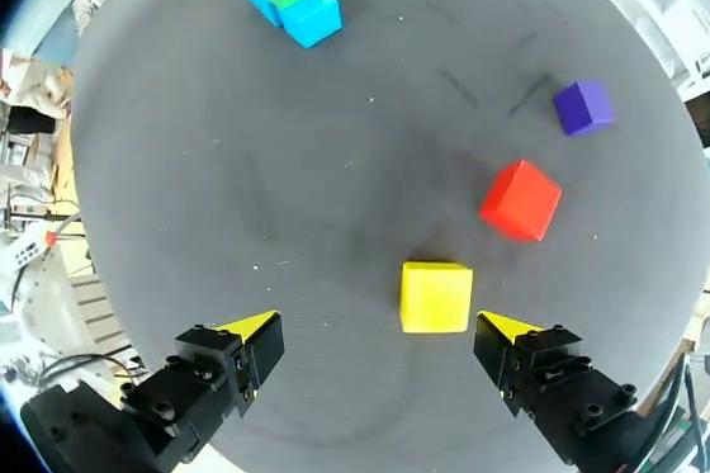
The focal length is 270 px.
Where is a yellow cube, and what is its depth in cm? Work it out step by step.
Pixel: (435, 288)
Edge pixels: (401, 297), (471, 297)
Span in pixels = 471 - 401 = 70 px
Actual span: about 3.2 cm
Distance from the camera = focal length * actual span / span in pixels = 270 * 3.2 / 70 = 12.3 cm
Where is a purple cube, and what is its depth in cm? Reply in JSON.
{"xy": [581, 104], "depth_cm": 12.7}
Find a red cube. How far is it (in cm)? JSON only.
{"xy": [520, 204], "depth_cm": 11.8}
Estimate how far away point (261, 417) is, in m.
0.141
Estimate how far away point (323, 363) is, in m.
0.144
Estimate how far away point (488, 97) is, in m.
0.151
